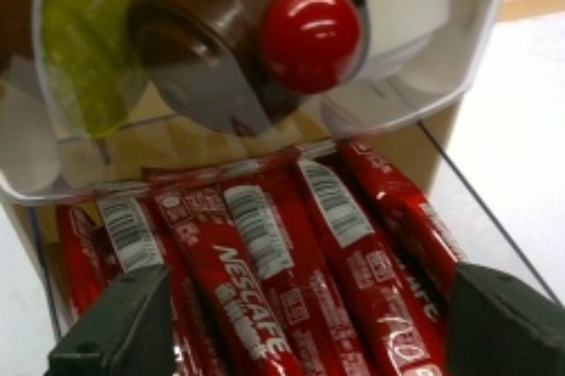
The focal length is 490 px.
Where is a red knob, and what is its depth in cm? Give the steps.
Location: (310, 34)
Opposite edges: (258, 43), (364, 43)
Size in the image = 364 − 258 = 106 px
Real size ≈ 1.8 cm
Depth = focal length × real size / size in the image = 490 × 1.8 / 106 = 8.3 cm
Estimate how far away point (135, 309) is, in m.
0.080
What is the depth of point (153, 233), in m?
0.147
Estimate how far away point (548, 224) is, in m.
0.247
